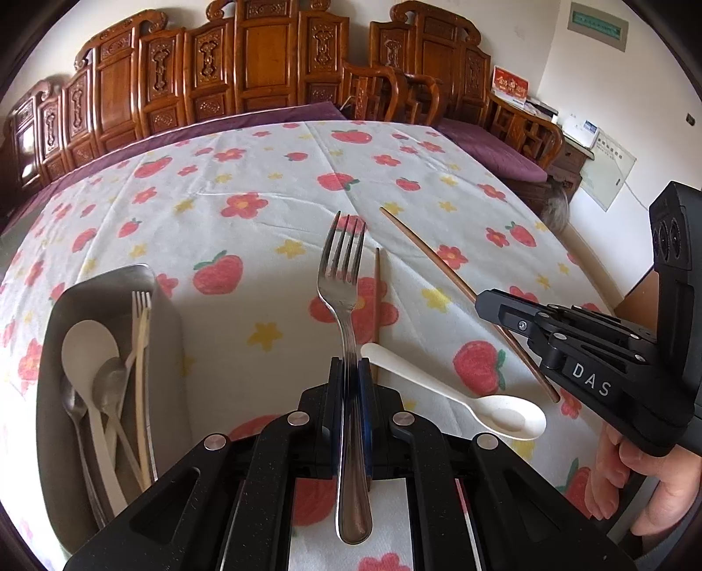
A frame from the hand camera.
Distance (the metal fork @ <342, 281>, the white spoon @ <483, 409>) = 14.0 cm.
point <218, 486> camera depth = 5.1 cm.
point-to-point distance point <375, 277>–the white cloth @ <263, 198> = 17.1 cm.
estimated depth of the white spoon @ <483, 409> = 17.3 cm.
range offset point <223, 106> behind point <427, 441> = 74.8 cm.
